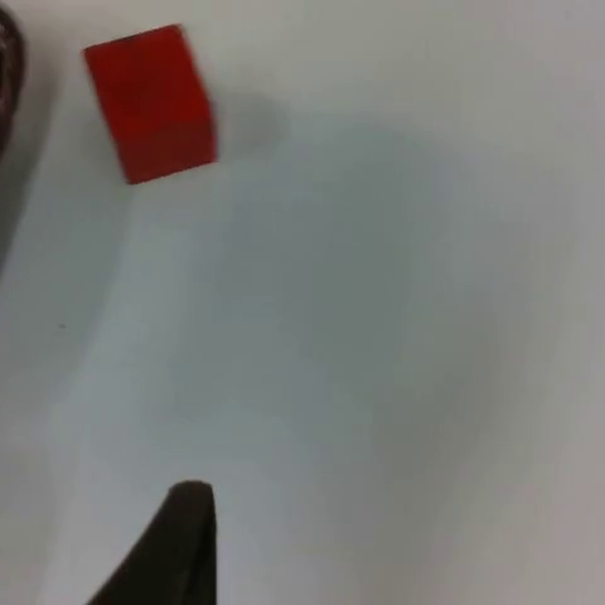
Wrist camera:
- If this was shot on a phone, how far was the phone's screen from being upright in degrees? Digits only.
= 71
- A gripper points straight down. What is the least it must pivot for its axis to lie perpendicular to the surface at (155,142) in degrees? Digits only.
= 89
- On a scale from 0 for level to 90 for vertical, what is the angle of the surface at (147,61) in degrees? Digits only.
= 1
